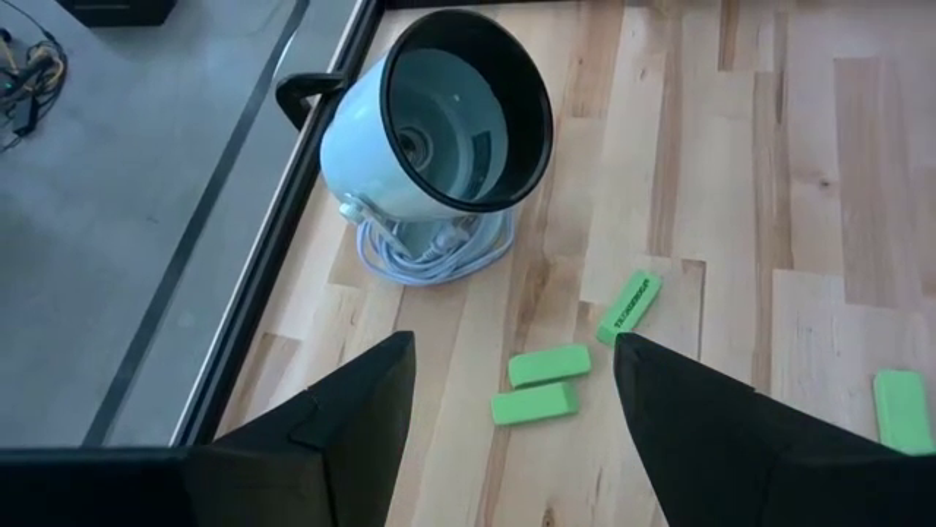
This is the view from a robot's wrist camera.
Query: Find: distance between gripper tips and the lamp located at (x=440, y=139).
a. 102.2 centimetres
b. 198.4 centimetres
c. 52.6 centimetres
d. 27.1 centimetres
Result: d. 27.1 centimetres
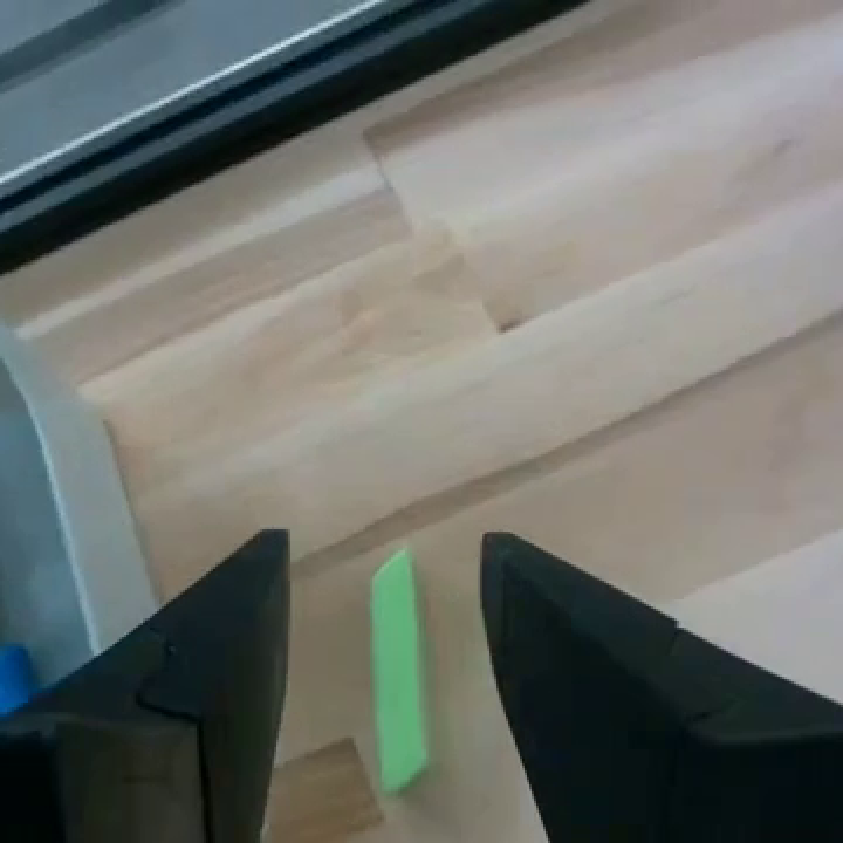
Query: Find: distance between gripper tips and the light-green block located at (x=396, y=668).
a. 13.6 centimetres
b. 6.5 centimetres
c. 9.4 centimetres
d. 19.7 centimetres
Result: c. 9.4 centimetres
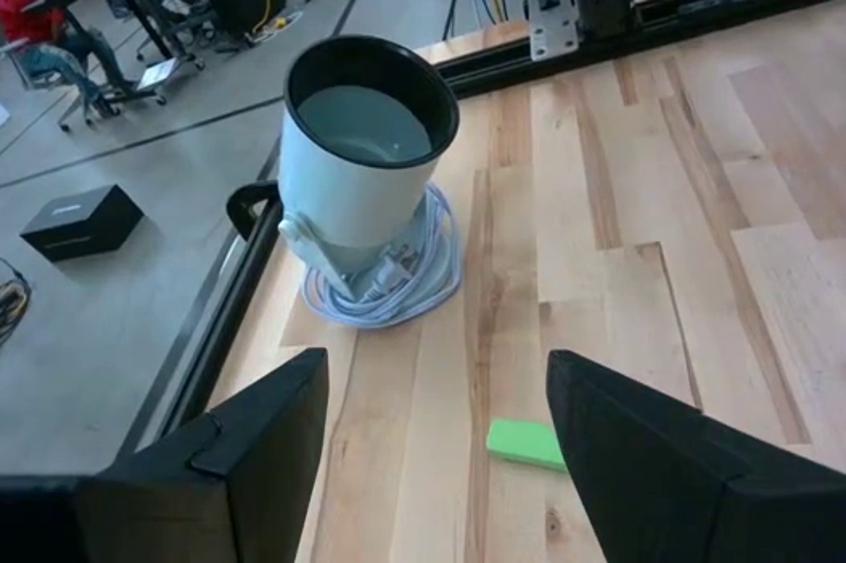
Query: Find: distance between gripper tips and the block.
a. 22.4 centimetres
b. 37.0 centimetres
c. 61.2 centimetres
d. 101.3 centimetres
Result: a. 22.4 centimetres
